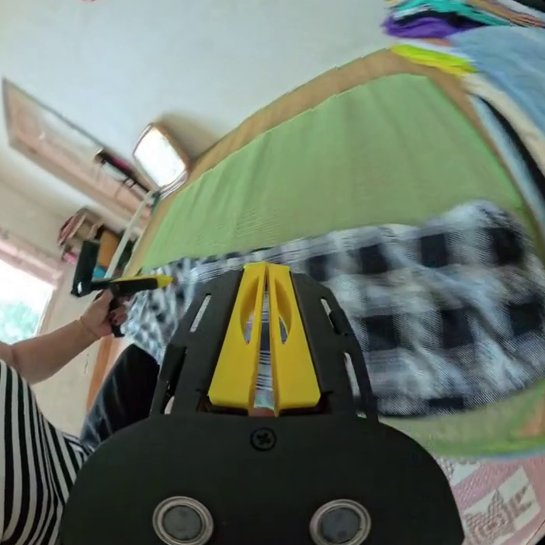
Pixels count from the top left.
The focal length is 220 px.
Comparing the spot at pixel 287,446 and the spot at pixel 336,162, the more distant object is the spot at pixel 336,162.
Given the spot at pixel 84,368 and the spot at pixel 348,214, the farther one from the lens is the spot at pixel 84,368.
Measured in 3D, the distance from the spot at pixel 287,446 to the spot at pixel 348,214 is 29.6 cm.
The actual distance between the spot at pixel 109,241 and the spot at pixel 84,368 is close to 176.4 cm.
